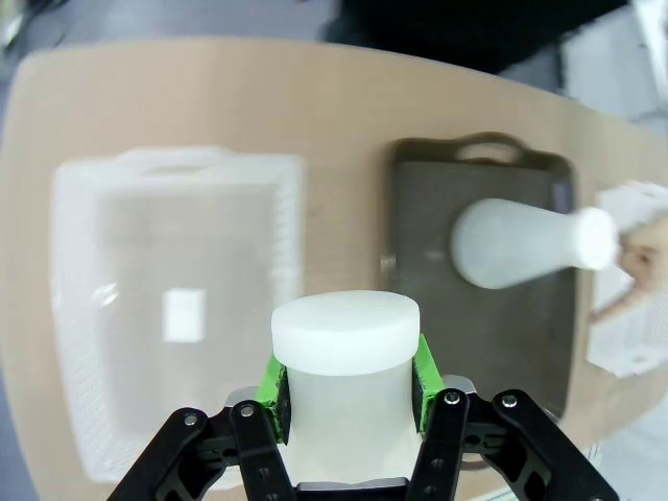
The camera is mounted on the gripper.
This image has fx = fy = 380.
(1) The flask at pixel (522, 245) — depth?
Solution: 12.8in
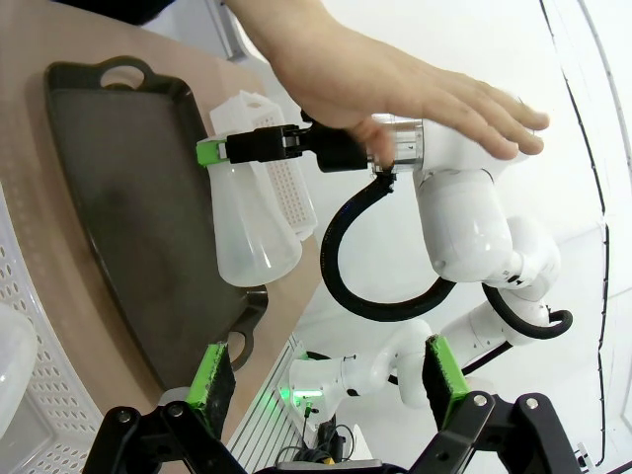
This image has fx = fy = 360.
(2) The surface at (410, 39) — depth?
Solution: 51.6in
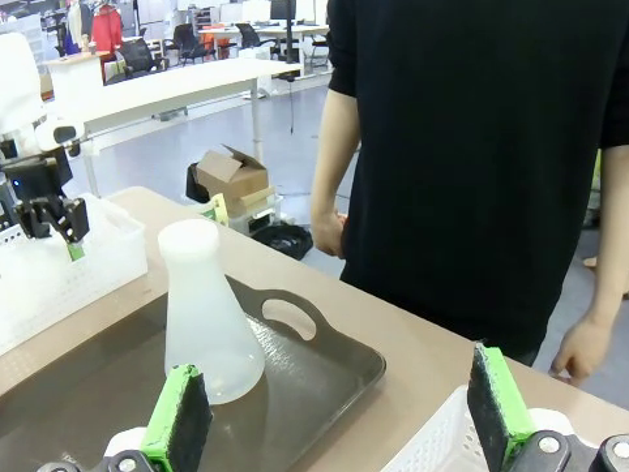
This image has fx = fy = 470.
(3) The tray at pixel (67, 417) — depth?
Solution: 16.7in
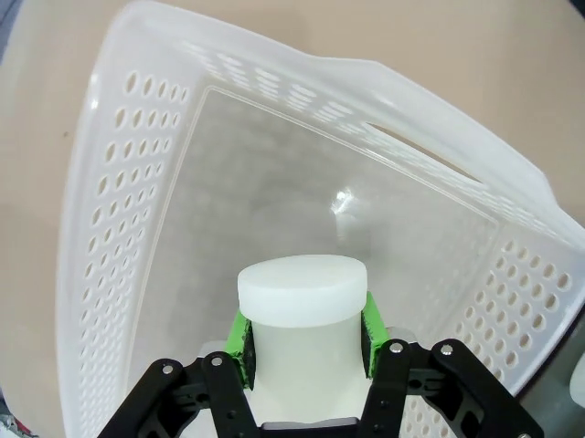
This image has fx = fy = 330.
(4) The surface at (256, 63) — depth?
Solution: 3.3in
